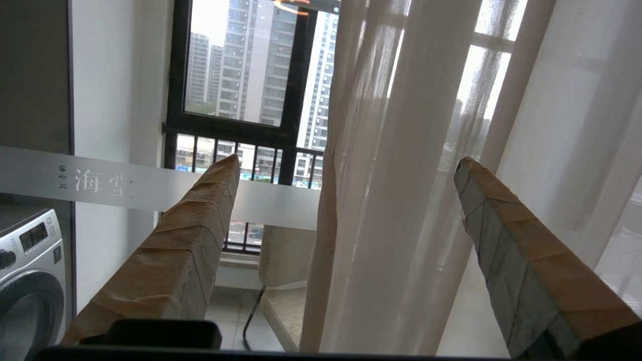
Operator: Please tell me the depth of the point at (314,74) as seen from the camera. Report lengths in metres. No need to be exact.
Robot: 2.0
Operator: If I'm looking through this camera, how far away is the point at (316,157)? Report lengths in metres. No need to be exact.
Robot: 2.1
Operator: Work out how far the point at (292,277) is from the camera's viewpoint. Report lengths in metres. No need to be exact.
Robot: 1.8
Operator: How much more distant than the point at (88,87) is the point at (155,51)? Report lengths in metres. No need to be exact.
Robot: 0.4
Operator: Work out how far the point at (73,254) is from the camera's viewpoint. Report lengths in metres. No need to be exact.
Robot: 1.4
